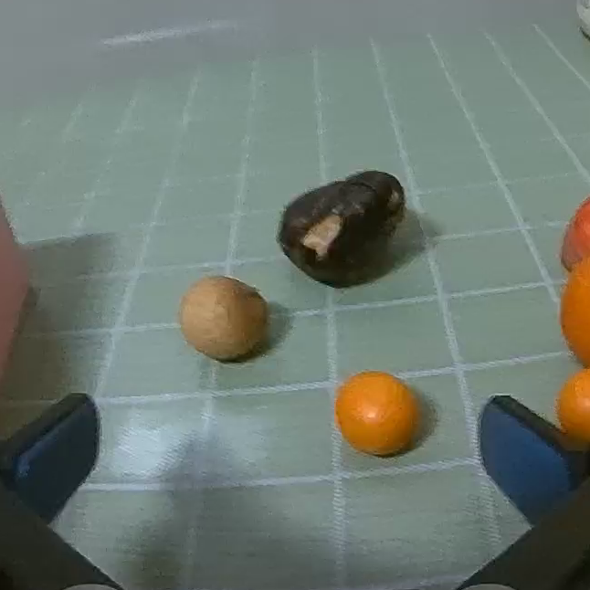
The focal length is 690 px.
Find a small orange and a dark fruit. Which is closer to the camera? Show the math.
Small orange: at (374, 402), depth ~ 16.8 cm
Dark fruit: at (338, 229), depth ~ 21.9 cm
Compare the depths: 16.8 < 21.9
Closer to the camera: small orange
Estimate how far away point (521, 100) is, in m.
0.338
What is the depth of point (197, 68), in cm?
44.5
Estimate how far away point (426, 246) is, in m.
0.247
